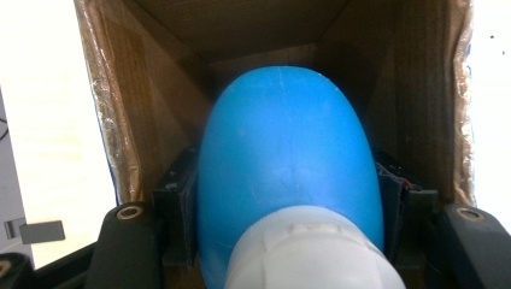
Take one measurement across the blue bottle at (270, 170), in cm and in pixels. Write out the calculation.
True span: about 5.1 cm
Edge pixels: (199, 188), (367, 147)
Span in pixels = sqrt((367 - 199)^2 + (188 - 147)^2) = 173 px
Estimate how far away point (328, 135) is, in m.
0.073
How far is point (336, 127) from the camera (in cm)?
7.5
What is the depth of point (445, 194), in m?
0.067
